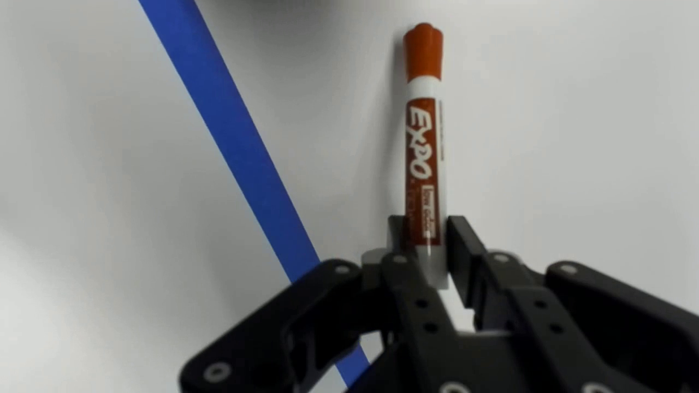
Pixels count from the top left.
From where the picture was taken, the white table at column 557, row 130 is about 22 centimetres away.
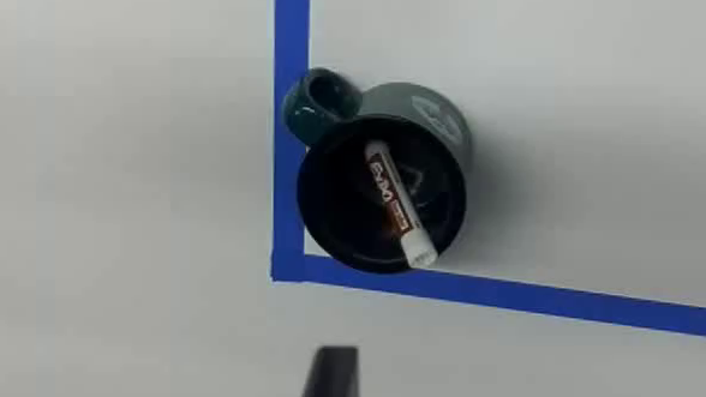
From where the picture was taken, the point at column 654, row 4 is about 54 centimetres away.
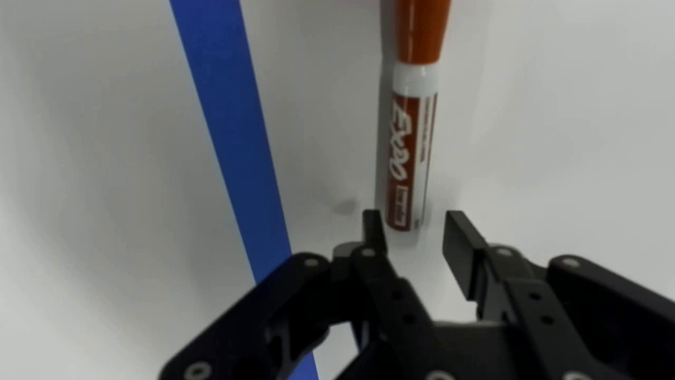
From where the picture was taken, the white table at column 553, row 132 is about 17 centimetres away.
